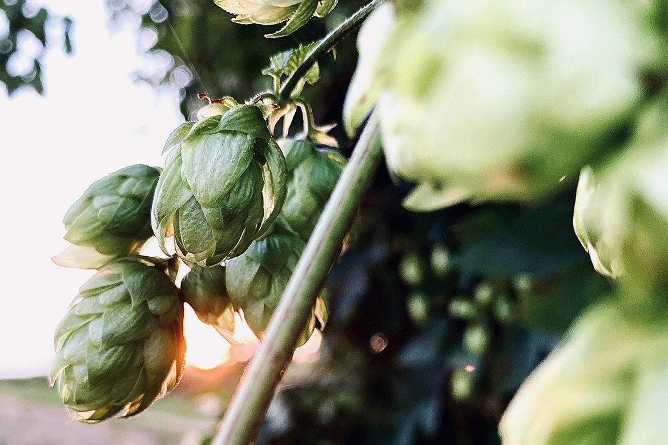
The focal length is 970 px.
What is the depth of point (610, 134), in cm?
11.3
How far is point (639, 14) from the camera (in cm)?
11.4
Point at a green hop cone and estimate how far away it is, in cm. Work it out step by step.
Position in the image: (119, 343)
Endpoints: (87, 421), (151, 267)
Apparent size = sqrt((151 - 87)^2 + (421 - 267)^2) = 167 px
Actual size ≈ 3.6 cm
Depth = focal length * actual size / apparent size = 970 * 3.6 / 167 = 20.9 cm
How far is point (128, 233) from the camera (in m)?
0.225
